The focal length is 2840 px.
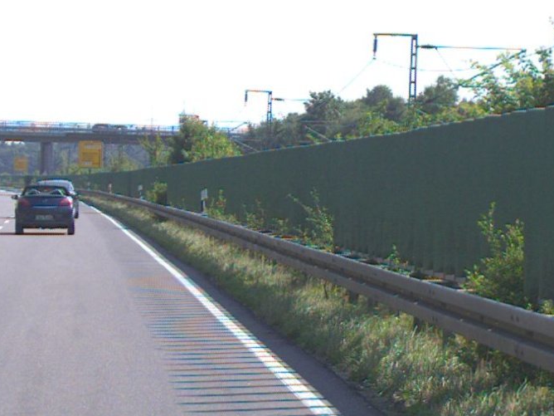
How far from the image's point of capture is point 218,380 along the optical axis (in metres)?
21.5

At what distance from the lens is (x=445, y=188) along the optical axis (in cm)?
2441

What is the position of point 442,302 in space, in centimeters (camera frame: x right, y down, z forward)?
(128, 73, 2218)

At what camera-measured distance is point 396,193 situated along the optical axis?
28460mm

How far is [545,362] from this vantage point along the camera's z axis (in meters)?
16.7

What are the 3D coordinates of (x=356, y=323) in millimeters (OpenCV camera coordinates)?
(772, 1120, 27875)

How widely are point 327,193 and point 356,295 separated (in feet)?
22.1

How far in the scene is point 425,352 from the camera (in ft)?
75.6

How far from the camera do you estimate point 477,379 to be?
20.2 metres

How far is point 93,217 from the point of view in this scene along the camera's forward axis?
76.2 m

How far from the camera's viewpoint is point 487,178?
71.4ft

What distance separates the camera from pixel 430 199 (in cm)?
2574

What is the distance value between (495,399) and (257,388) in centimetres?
284

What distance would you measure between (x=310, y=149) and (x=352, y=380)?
18934 millimetres

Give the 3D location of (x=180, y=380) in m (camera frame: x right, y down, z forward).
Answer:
(-0.73, 1.30, 21.48)
